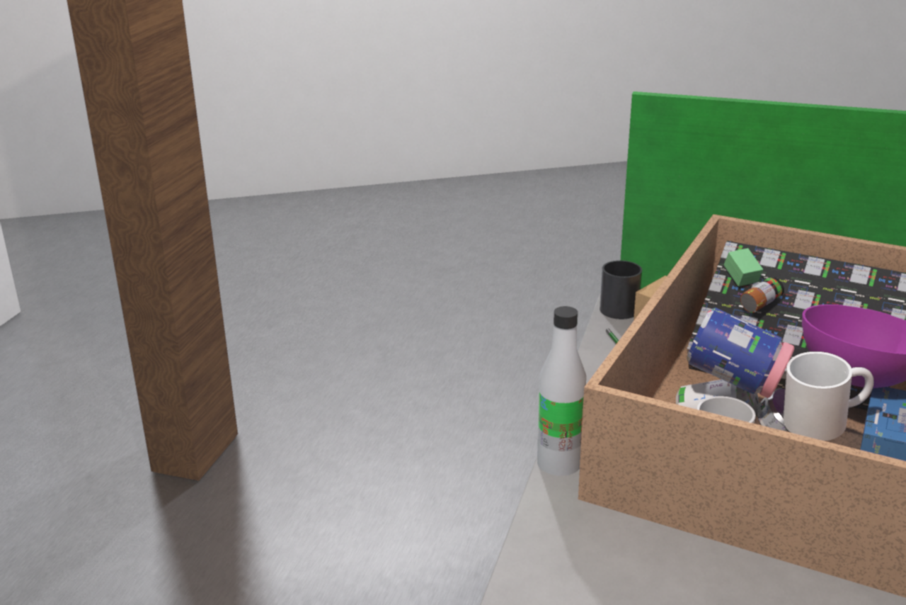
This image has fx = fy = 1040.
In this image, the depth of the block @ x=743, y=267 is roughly 1.59 m.
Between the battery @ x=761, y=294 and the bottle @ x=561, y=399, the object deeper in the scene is the battery.
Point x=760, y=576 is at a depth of 1.20 m.
